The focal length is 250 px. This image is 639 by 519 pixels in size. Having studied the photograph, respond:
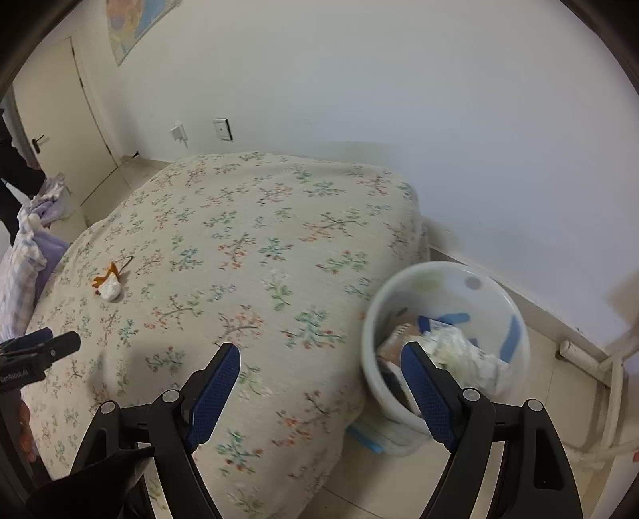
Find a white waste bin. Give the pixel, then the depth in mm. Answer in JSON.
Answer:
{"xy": [399, 288], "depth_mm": 252}

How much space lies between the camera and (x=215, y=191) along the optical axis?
14.96 inches

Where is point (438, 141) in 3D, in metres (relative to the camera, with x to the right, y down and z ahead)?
(0.223, -0.263, 0.376)

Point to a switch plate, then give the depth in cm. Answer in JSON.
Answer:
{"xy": [223, 129], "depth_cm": 69.2}

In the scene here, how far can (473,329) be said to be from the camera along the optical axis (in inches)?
11.41

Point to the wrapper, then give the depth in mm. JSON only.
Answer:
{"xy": [110, 288], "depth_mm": 249}

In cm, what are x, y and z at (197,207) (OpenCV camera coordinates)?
(-20.4, -12.1, 35.9)

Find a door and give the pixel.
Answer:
(60, 119)

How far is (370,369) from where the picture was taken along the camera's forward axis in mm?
200

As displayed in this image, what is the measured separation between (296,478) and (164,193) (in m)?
0.527

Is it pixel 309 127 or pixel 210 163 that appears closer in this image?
pixel 210 163

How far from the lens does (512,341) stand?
8.23 inches

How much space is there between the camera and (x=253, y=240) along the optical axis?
11.57 inches

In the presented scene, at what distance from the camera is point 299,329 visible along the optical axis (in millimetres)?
218

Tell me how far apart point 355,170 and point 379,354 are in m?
0.273

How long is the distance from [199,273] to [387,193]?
271mm

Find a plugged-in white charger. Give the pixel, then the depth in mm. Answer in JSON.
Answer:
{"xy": [179, 132], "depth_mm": 845}

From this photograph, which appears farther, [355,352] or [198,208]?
[198,208]

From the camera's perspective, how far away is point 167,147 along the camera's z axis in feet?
3.490

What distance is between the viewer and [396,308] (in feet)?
0.922

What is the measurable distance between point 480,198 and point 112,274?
2.147ft

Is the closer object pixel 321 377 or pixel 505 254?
pixel 321 377
